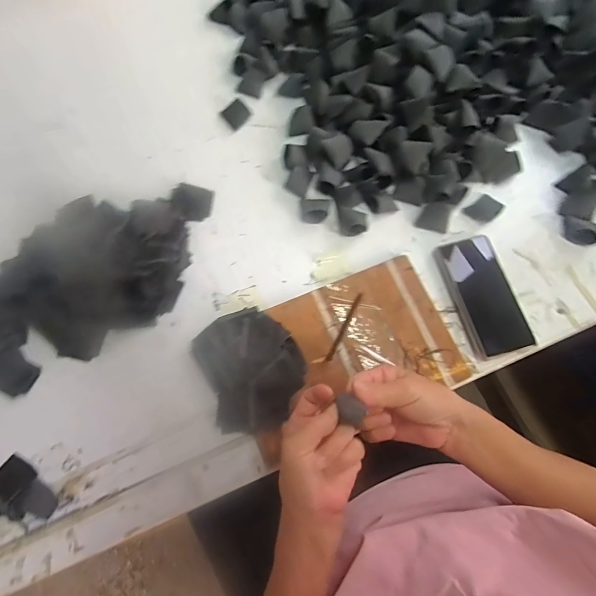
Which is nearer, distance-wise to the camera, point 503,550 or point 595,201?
point 503,550

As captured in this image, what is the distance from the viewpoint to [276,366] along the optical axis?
41.3 centimetres

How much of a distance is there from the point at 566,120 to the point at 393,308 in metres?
0.38

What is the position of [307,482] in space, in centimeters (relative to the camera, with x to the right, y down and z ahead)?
(0.7, 15.9, 29.4)

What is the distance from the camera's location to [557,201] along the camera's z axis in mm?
532

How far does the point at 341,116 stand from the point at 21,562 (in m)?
0.70

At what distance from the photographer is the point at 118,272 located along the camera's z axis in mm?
426

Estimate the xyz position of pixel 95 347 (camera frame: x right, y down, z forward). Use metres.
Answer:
(-0.264, 0.065, 0.441)

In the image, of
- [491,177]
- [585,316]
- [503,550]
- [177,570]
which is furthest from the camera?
[177,570]

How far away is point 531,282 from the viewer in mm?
496

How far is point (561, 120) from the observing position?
1.803 feet

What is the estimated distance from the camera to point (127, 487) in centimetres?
39.7

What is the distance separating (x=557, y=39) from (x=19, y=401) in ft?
2.98

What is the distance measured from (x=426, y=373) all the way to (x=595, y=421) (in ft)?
2.22

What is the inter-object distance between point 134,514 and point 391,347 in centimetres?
36.5

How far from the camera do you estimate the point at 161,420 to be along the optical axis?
43.1 centimetres

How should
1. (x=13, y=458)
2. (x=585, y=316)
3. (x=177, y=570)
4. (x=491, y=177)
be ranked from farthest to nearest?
(x=177, y=570)
(x=491, y=177)
(x=585, y=316)
(x=13, y=458)

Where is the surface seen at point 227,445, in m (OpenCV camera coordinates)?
(-0.088, 0.180, 0.416)

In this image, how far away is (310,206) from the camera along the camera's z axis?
51.8 centimetres

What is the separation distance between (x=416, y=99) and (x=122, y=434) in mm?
587

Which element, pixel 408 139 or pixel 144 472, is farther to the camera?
pixel 408 139

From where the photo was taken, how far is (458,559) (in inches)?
9.85

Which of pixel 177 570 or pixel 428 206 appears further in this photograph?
pixel 177 570
